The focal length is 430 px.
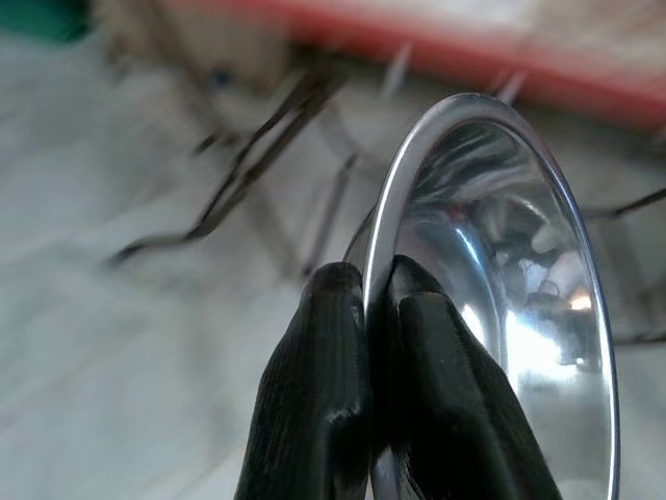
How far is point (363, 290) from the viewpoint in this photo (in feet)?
0.267

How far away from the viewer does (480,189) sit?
0.169m

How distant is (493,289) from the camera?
18.8 cm

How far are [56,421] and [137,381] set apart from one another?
0.153 m

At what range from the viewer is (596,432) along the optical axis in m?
0.176

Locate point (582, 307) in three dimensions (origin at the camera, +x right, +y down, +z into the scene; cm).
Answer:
(11.1, 2.5, 18.9)

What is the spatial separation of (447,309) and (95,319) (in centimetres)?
97.2

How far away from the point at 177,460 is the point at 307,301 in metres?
0.840

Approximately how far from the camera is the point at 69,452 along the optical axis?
76.3 centimetres

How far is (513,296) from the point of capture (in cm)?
19.1

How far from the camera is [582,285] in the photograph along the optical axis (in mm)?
189

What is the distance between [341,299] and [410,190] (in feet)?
0.117

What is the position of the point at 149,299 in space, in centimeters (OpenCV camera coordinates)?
(-41.2, 10.4, 91.8)

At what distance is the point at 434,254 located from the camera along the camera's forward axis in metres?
0.166

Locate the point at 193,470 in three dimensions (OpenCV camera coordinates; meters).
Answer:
(-0.263, 0.398, 0.763)

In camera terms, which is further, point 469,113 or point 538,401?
point 538,401

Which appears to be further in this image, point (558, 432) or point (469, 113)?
point (558, 432)

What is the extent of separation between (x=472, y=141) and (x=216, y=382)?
80.6 centimetres

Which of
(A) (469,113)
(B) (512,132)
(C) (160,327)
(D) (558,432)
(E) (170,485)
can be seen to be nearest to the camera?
(A) (469,113)

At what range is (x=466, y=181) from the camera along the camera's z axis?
162mm

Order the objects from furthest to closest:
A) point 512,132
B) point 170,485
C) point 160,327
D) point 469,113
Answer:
point 160,327 → point 170,485 → point 512,132 → point 469,113

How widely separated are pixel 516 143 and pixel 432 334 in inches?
4.72

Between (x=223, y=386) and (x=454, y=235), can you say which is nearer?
(x=454, y=235)
